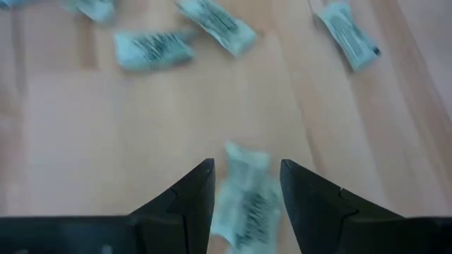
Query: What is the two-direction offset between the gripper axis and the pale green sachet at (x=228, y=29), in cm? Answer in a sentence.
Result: The in-plane displacement from the gripper axis to the pale green sachet at (x=228, y=29) amounts to 1 centimetre left and 7 centimetres up.
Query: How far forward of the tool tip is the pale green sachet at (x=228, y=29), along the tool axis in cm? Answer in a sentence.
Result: Counting only the direction the gripper points, the pale green sachet at (x=228, y=29) is ahead of the jaw tips by 8 centimetres.
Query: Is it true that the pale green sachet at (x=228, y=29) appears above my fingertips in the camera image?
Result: Yes.
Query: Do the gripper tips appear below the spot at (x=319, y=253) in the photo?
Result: No.
